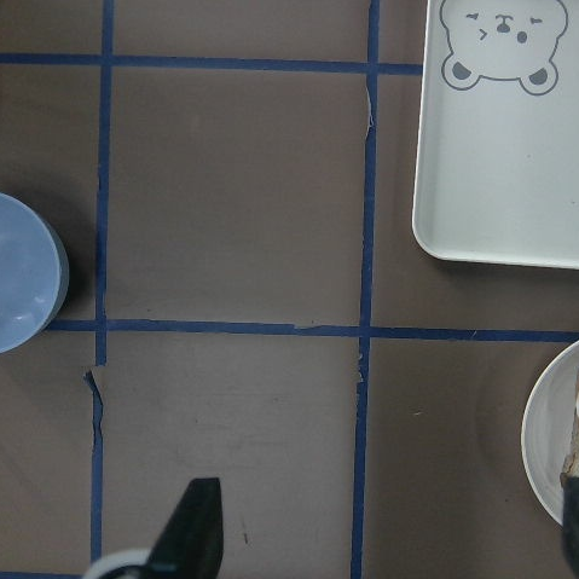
The gap between the jaw tips and the plate at column 545, row 421 is about 38.7 cm.
